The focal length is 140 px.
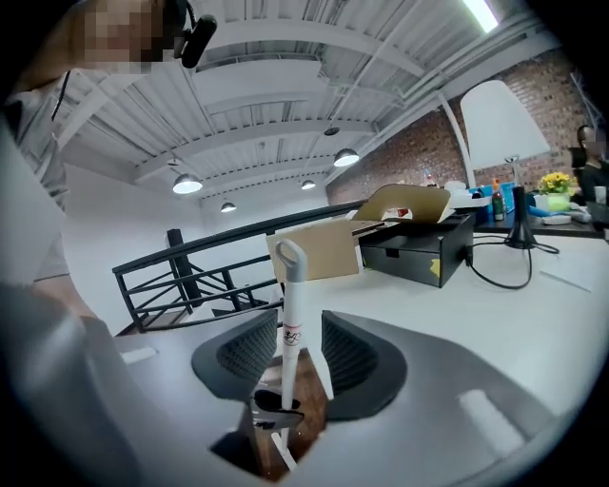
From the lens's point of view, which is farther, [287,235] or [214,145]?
[214,145]

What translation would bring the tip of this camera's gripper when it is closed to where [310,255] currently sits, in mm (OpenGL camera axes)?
(31, 12, -249)

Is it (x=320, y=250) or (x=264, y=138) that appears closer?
(x=320, y=250)

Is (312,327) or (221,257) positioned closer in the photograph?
(312,327)

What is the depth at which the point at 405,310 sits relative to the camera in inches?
6.46

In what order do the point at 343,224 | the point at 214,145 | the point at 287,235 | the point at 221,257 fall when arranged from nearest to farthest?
the point at 343,224 → the point at 287,235 → the point at 214,145 → the point at 221,257

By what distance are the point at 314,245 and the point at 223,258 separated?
587.6 centimetres

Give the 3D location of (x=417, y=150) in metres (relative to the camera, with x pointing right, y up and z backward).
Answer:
(2.312, 1.761, -2.127)

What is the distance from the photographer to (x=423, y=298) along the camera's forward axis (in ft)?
0.559

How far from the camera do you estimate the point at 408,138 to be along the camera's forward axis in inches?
86.03

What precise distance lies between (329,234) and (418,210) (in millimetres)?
197

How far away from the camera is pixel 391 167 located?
289.6 cm

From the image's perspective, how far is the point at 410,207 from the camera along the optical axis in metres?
0.237

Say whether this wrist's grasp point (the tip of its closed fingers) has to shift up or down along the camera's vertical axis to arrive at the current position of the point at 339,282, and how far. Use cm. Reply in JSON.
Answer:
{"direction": "down", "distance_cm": 4.6}

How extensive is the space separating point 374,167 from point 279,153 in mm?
2690

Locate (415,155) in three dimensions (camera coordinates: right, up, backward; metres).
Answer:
(2.315, 1.695, -2.211)

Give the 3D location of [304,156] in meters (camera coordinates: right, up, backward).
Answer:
(0.096, 2.706, -4.326)

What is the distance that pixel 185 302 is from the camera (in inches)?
33.11

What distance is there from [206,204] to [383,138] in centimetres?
657.5

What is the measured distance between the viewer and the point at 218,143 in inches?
85.44

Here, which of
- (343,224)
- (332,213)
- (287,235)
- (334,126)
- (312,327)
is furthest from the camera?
(334,126)

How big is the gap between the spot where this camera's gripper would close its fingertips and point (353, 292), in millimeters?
193

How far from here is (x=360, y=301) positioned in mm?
223

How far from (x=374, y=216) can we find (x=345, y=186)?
5303 mm

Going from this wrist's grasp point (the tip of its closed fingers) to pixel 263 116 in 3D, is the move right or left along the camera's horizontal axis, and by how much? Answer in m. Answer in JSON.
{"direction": "left", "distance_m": 0.693}

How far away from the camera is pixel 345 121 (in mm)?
2675

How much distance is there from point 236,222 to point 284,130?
4.288 m
